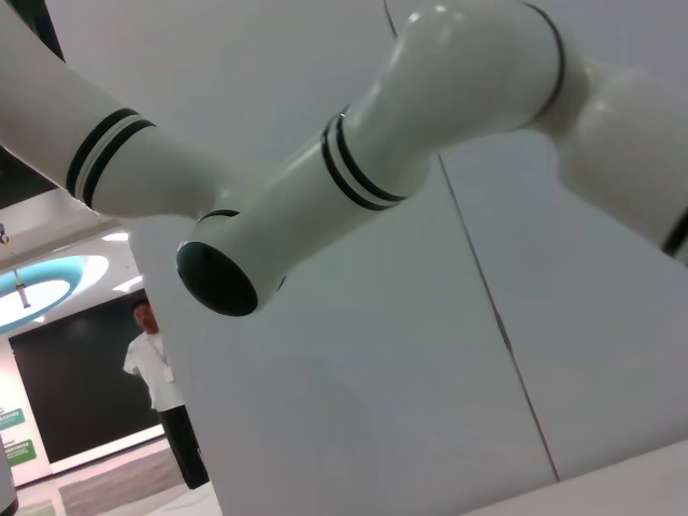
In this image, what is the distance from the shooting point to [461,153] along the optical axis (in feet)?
2.708

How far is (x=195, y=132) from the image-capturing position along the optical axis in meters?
0.847

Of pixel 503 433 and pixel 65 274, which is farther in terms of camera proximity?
pixel 65 274

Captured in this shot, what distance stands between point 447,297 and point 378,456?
0.732ft

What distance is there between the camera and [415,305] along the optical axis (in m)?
0.837

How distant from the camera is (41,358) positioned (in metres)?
5.081

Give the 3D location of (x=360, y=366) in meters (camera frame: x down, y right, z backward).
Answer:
(0.138, 0.012, -0.844)

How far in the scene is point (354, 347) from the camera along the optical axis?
2.769 feet

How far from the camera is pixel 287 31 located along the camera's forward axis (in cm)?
83.4

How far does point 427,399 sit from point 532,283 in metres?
0.199

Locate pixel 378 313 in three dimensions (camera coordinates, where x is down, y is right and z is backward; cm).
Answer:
(7.0, 3.6, -84.1)

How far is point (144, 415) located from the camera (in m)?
5.032

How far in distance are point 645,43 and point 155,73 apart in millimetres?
608

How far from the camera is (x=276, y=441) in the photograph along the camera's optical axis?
0.853m

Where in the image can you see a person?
[162,398]

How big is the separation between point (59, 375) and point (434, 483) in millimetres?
4891

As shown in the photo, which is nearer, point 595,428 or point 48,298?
point 595,428
